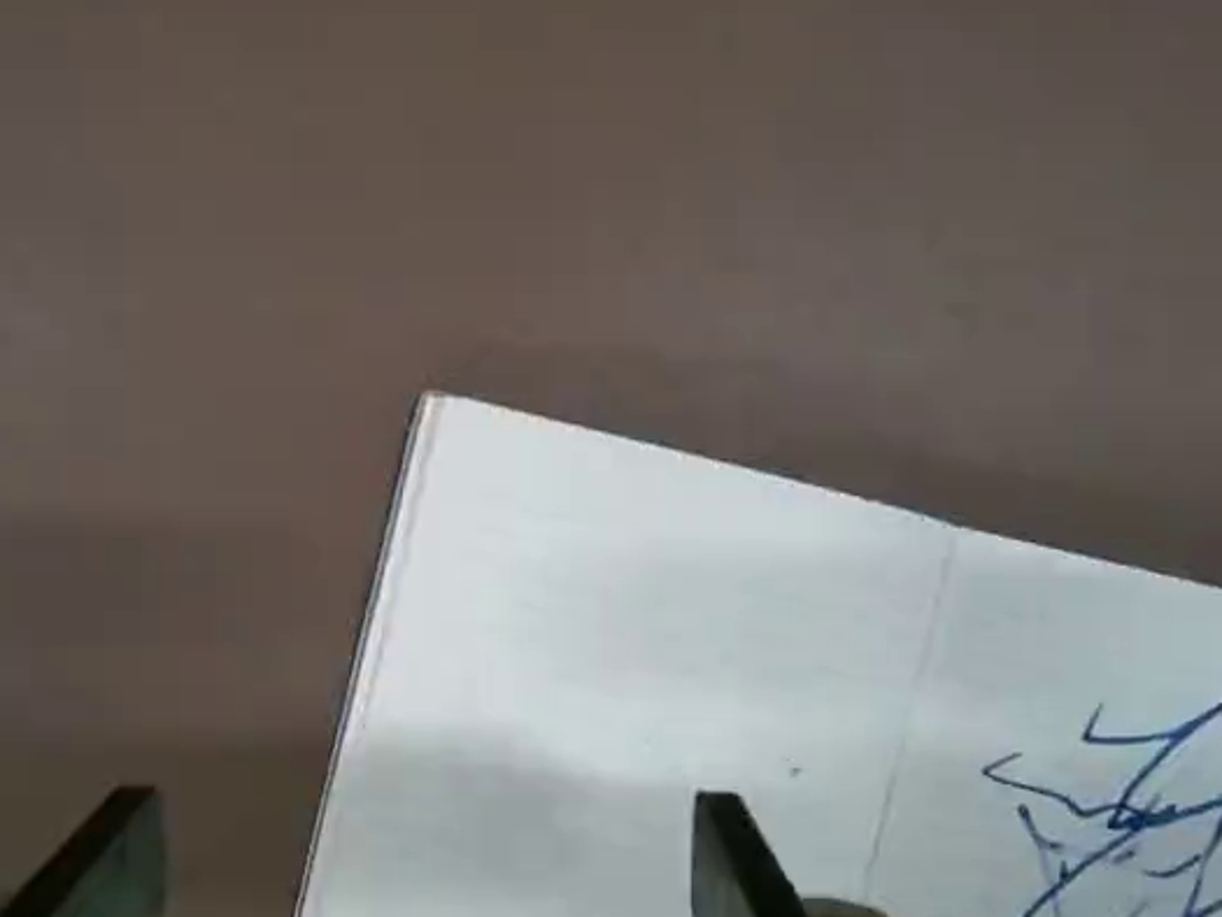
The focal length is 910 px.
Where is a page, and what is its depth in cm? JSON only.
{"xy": [620, 627], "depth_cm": 23.1}
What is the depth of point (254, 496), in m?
0.233
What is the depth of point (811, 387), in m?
0.239
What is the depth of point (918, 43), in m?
0.236
